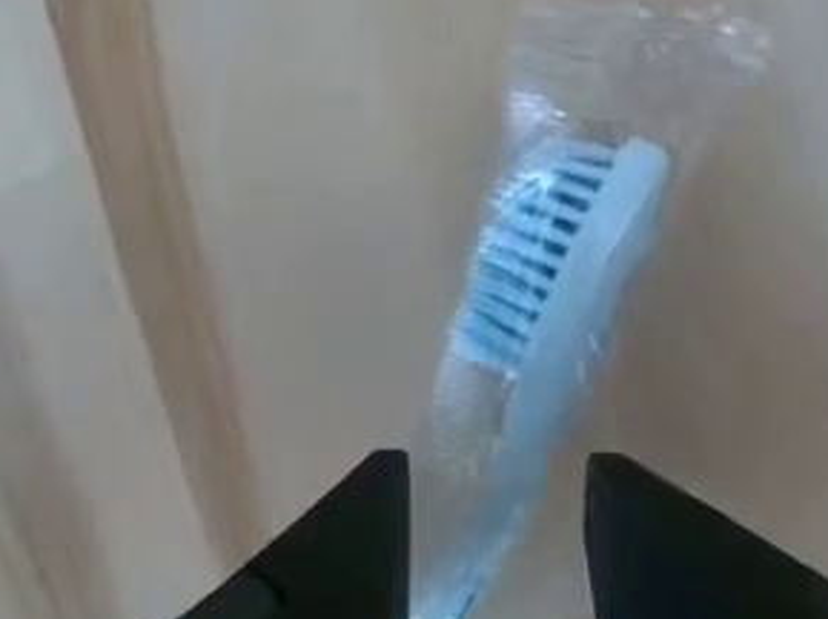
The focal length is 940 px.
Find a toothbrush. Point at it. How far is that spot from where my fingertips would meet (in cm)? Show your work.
Where the fingertips would meet: at (500, 487), depth ≈ 10.9 cm
Toothbrush: at (577, 207), depth ≈ 10.5 cm
Forward = object depth - fingertip depth = 10.5 - 10.9 = -0.4 cm
Right of the fingertips ≈ 0.8 cm
Down from the fingertips ≈ -3.2 cm
Total distance = sqrt(forward^2 + right^2 + down^2) = sqrt((-0.4)^2 + 0.8^2 + (-3.2)^2) = 3.3 cm
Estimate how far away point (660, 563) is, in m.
0.079
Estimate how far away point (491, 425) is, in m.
0.112
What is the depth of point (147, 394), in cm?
12.6
